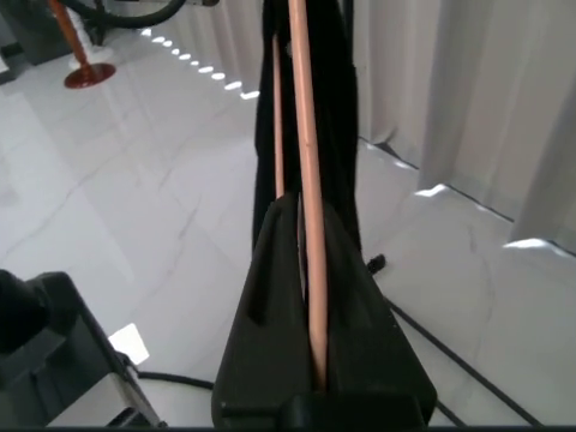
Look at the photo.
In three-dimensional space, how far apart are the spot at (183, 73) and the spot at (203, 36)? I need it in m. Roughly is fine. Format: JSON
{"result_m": 0.30}

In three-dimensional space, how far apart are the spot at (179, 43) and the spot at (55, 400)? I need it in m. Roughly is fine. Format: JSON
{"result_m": 2.88}

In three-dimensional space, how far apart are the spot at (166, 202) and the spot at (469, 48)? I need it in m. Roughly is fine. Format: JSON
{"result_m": 1.31}

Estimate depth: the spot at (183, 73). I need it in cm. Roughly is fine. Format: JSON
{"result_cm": 262}

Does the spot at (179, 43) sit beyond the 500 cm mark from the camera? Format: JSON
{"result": false}

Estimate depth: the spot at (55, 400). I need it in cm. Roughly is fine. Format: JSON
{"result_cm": 41}

